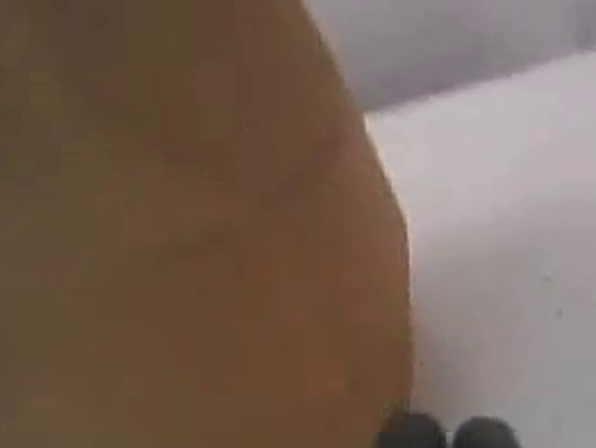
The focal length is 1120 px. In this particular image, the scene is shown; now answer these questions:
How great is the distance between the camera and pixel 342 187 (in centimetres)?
38.6

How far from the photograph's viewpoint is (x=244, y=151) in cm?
36.2

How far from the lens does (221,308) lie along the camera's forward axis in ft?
1.247

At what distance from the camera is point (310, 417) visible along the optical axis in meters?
0.405

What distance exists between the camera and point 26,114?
1.104 feet

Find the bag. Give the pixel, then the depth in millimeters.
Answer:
(44, 183), 351 millimeters

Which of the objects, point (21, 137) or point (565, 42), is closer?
point (21, 137)

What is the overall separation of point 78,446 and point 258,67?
15.1 centimetres

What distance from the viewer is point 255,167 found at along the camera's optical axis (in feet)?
1.195

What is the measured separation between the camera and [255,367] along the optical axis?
1.289ft

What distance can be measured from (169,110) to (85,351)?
0.301ft

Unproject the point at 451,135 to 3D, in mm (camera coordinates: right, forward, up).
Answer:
(88, 643, 51)

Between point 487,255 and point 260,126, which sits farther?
point 487,255

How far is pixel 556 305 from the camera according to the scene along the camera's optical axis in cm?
48.2

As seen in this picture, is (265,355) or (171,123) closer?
(171,123)

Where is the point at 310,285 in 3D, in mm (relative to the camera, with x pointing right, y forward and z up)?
(4, 383, -21)

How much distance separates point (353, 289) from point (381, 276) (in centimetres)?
2.0
